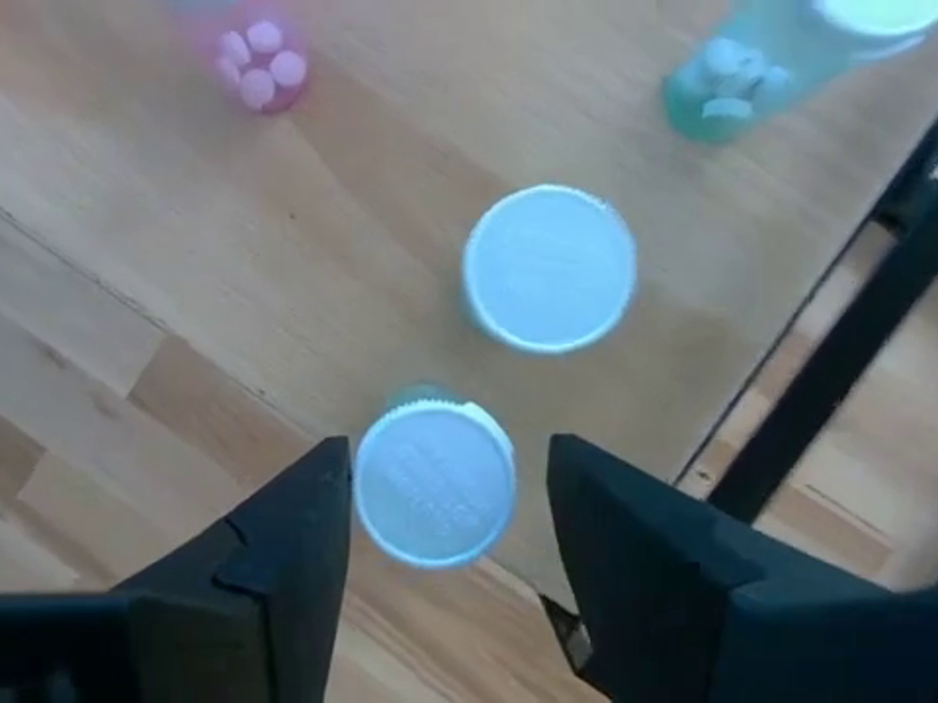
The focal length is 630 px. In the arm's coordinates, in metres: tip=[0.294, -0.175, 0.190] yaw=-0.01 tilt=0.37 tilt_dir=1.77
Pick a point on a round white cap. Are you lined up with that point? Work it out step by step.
Round white cap: at (432, 465)
Where the gripper would land: (461, 459)
Offset right in the picture ~ -0.004 m
Offset up in the picture ~ 0.001 m
Picture right, in the arm's axes = (cos(yaw), sin(yaw)) = (cos(-0.01), sin(-0.01)) = (1.000, -0.010)
Picture up, in the arm's axes = (-sin(yaw), cos(yaw)) = (0.010, 1.000)
Move = offset right * picture right + offset up * picture up = -0.004 * (1.000, -0.010) + 0.001 * (0.010, 1.000) = (-0.004, 0.001) m
Target = tip + move = (0.294, -0.175) + (-0.004, 0.001) = (0.290, -0.174) m
Length of the move = sqrt((-0.004)**2 + 0.001**2) = 0.004 m
Lined up (within 0.02 m)? 0.004 < 0.02, so yes
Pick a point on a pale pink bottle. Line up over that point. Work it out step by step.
Pale pink bottle: at (245, 40)
Where the gripper would land: (461, 459)
Offset right in the picture ~ -0.054 m
Offset up in the picture ~ 0.098 m
Picture right, in the arm's axes = (cos(yaw), sin(yaw)) = (cos(-0.01), sin(-0.01)) = (1.000, -0.010)
Picture up, in the arm's axes = (-sin(yaw), cos(yaw)) = (0.010, 1.000)
Move = offset right * picture right + offset up * picture up = -0.054 * (1.000, -0.010) + 0.098 * (0.010, 1.000) = (-0.053, 0.099) m
Target = tip + move = (0.294, -0.175) + (-0.053, 0.099) = (0.241, -0.076) m
Length of the move = sqrt((-0.053)**2 + 0.099**2) = 0.112 m
Lined up before the move (within 0.02 m)? 0.112 >= 0.02, so no
